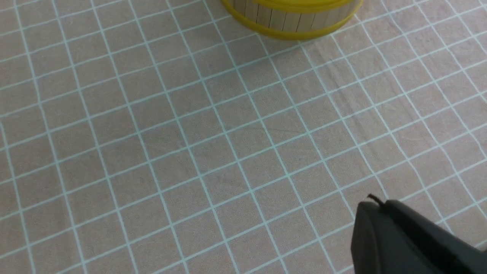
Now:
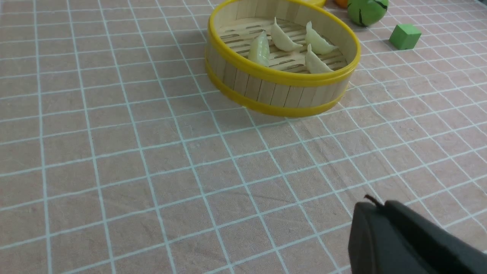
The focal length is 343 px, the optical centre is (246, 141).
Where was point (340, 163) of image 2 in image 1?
[350, 88]
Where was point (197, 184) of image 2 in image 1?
[219, 123]
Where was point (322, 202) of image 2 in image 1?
[329, 129]
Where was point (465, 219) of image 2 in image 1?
[463, 135]
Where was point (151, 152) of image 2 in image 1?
[176, 94]
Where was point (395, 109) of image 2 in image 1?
[414, 16]
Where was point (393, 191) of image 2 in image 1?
[398, 113]
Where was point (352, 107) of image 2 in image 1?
[368, 20]
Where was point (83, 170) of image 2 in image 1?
[122, 117]
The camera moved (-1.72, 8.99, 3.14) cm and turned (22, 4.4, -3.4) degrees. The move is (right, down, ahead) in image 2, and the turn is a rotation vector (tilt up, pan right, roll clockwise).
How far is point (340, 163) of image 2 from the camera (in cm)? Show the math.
In image 1: (350, 88)
Lens distortion: small
With the camera's turn undone = (350, 88) rotated by (-22, -4.4, 3.4) degrees = (322, 227)
Disparity in y = 227 - 163 = 64 px
Pixels from centre = 227 - 141 = 86 px
Depth = (focal length · move down - pixels from centre · move ahead) / disparity = (343 · 8.99 - 86 · 3.14) / 64 = (3083.57 - 270.04) / 64 = 2813.53 / 64 = 44.0 cm
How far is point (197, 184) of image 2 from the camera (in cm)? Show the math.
In image 1: (219, 123)
Lens distortion: small
With the camera's turn undone = (219, 123) rotated by (-22, -4.4, 3.4) degrees = (187, 257)
Disparity in y = 257 - 184 = 73 px
Pixels from centre = 257 - 141 = 116 px
Depth = (focal length · move down - pixels from centre · move ahead) / disparity = (343 · 8.99 - 116 · 3.14) / 73 = (3083.57 - 364.24) / 73 = 2719.33 / 73 = 37.3 cm
